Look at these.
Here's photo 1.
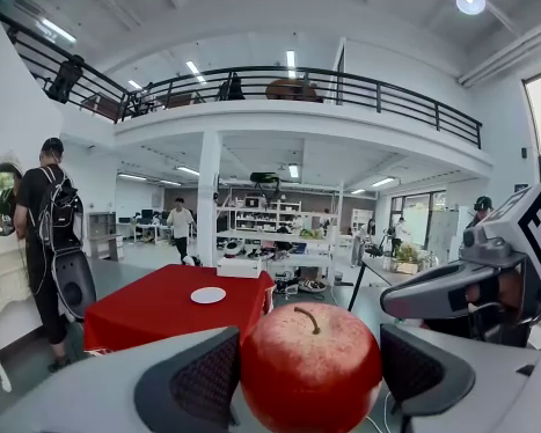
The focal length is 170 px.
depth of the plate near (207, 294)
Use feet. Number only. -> 2.5
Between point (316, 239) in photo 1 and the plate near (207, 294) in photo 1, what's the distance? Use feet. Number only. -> 7.4
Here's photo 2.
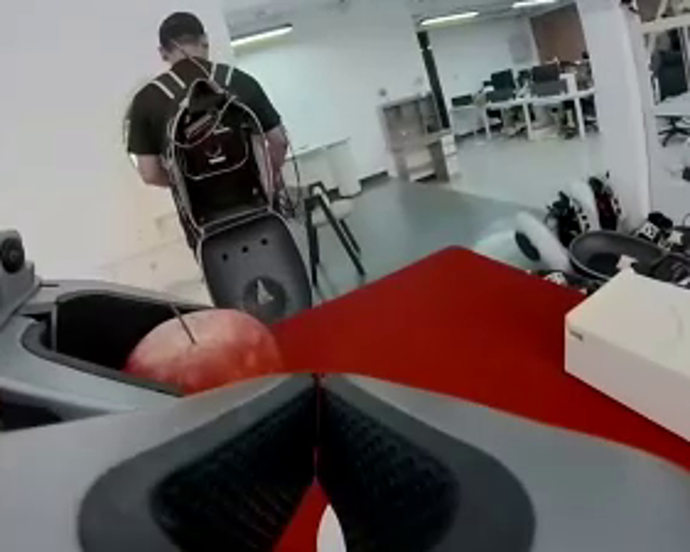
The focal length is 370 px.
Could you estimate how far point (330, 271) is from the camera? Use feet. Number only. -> 9.2
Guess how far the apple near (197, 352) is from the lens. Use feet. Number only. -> 0.5
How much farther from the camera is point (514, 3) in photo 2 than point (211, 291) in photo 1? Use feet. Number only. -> 13.3
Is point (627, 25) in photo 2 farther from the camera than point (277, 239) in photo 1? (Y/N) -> N
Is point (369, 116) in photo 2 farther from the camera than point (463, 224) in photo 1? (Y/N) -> Y
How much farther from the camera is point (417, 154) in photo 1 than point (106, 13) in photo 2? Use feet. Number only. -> 2.5
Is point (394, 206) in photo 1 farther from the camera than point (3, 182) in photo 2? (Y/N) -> Y
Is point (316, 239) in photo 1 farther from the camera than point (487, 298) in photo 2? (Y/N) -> Y
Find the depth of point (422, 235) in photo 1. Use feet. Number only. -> 14.2
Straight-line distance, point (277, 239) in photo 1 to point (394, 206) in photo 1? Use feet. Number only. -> 17.5
